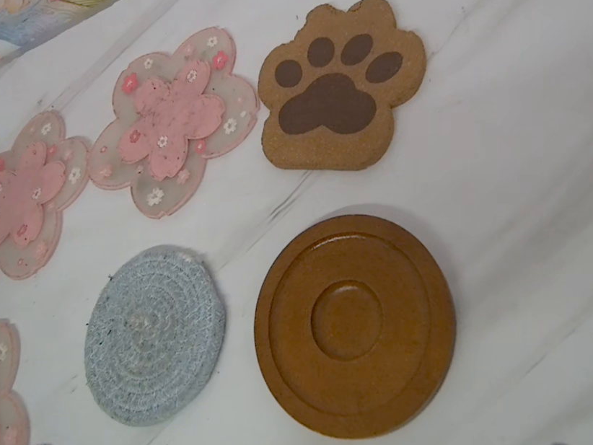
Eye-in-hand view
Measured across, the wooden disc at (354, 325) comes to 11 centimeters.
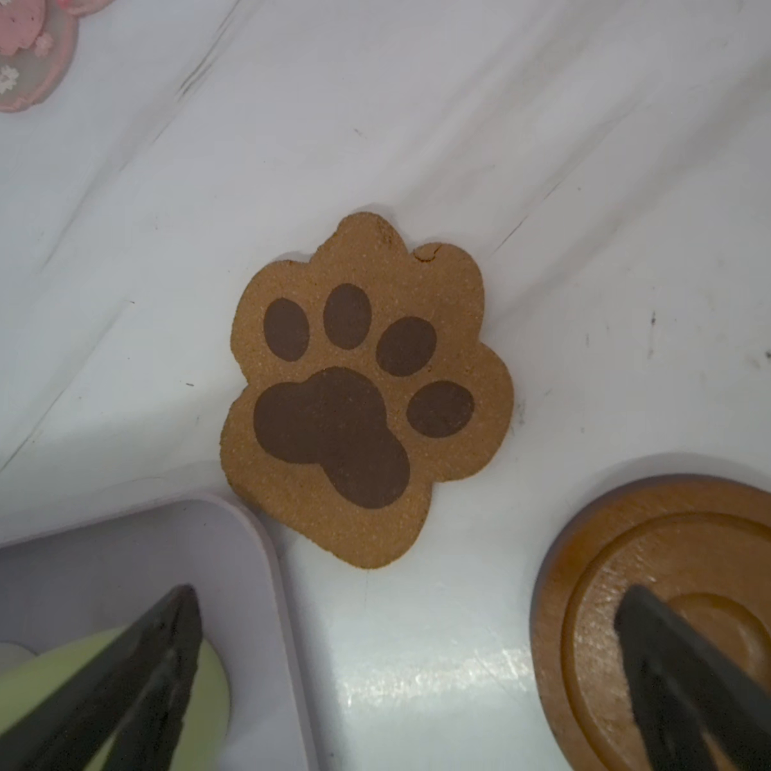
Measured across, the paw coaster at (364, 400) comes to 12 centimeters.
